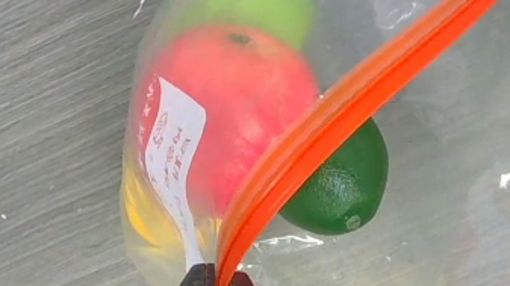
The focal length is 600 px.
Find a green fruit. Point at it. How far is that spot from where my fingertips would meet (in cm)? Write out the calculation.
Where the fingertips would meet: at (213, 279), depth ≈ 14.9 cm
Green fruit: at (338, 200), depth ≈ 27.6 cm
Ahead = object depth − fingertip depth = 27.6 − 14.9 = 12.7 cm
Right of the fingertips ≈ 5.6 cm
Down from the fingertips ≈ -2.2 cm
Distance = √(ahead² + right² + down²) = √(12.7² + 5.6² + (-2.2)²) = 14.1 cm
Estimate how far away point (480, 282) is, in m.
0.359
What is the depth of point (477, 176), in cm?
35.2
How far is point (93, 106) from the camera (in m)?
0.362
